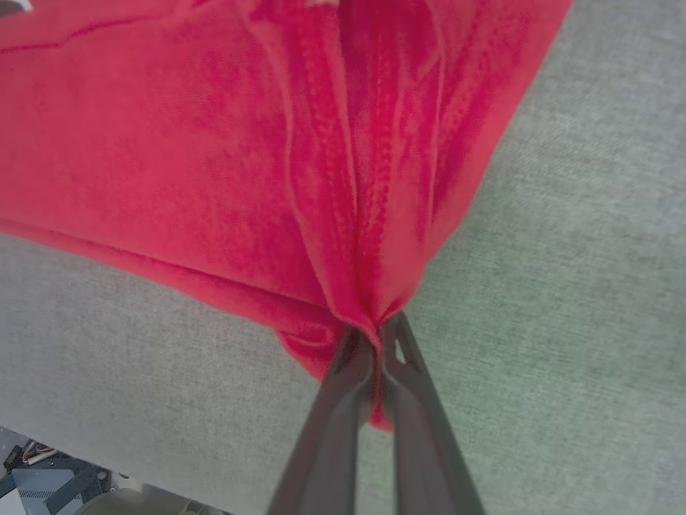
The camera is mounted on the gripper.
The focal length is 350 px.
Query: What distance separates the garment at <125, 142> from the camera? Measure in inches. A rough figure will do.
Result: approx. 4 in
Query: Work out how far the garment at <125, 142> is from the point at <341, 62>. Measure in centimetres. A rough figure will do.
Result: approx. 7 cm
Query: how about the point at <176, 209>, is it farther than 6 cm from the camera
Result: yep
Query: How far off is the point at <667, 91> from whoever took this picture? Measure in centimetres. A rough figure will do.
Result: approx. 8 cm
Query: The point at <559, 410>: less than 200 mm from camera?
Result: yep
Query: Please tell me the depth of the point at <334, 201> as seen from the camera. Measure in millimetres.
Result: approx. 95 mm
